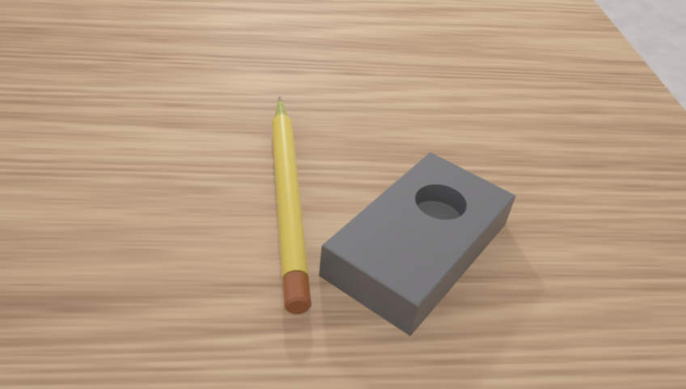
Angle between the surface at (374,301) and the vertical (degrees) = 0 deg
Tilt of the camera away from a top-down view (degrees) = 48 deg
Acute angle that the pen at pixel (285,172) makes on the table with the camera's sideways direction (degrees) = 83 deg
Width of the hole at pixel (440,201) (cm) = 2 centimeters
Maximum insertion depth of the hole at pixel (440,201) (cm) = 1 centimeter
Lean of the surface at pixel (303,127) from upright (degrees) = 90 deg
